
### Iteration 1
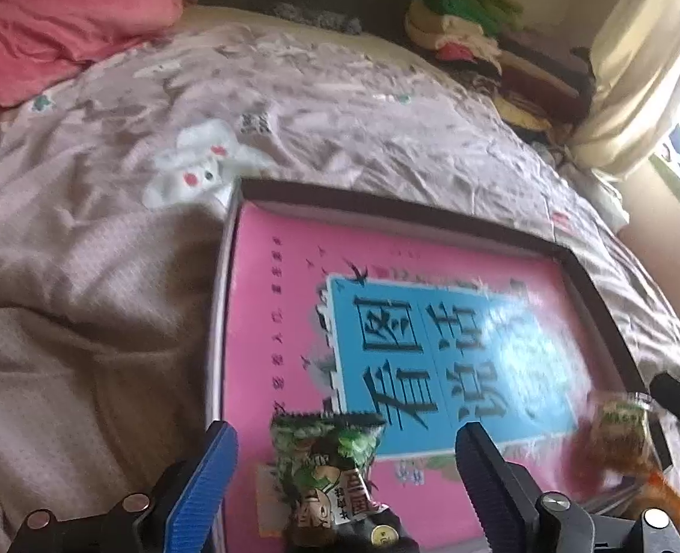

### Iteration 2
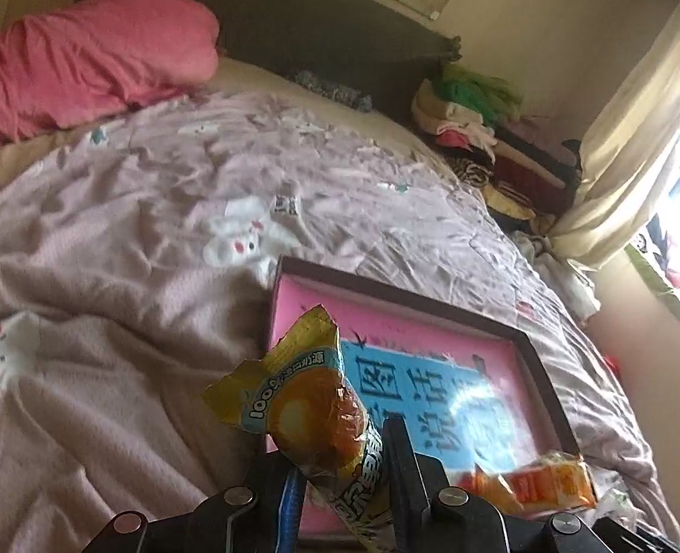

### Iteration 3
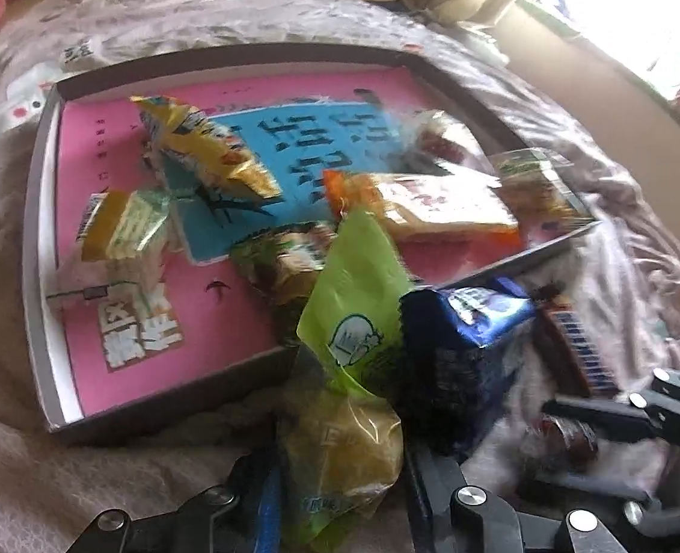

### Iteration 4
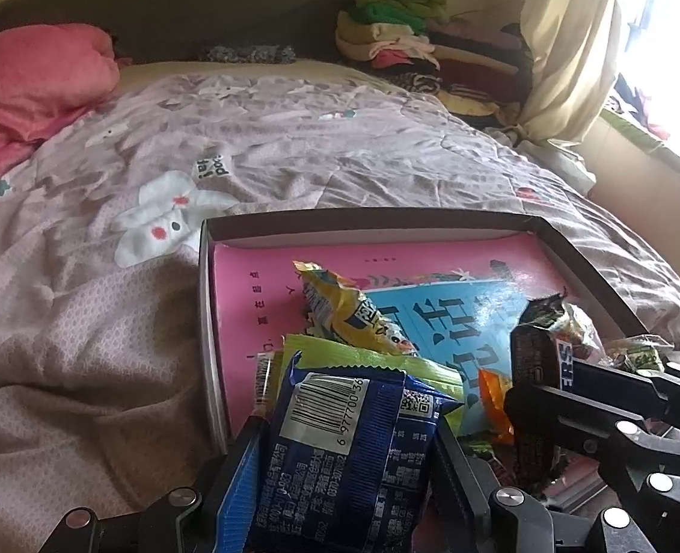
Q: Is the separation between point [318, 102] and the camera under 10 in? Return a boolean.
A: false
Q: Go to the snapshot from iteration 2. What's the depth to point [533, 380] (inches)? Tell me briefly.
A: Somewhere near 14.4 in.
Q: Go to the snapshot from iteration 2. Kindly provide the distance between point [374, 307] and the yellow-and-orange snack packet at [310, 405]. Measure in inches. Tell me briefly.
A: Straight line: 10.8 in.
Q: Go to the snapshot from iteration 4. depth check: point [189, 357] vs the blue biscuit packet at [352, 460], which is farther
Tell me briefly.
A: Farther: point [189, 357]
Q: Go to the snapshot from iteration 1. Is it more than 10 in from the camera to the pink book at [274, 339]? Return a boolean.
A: false
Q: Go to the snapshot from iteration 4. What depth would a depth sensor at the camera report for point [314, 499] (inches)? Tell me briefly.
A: Roughly 3.5 in.
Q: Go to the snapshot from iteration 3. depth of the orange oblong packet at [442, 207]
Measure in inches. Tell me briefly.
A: Estimated at 6.4 in.
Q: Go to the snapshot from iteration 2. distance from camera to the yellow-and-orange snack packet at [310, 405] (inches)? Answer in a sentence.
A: It's 3.3 in away.
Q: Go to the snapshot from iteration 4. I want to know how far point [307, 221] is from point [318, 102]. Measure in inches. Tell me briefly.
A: Roughly 21.1 in in a straight line.
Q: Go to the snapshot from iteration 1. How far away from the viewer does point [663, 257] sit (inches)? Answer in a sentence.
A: It's about 47.9 in away.
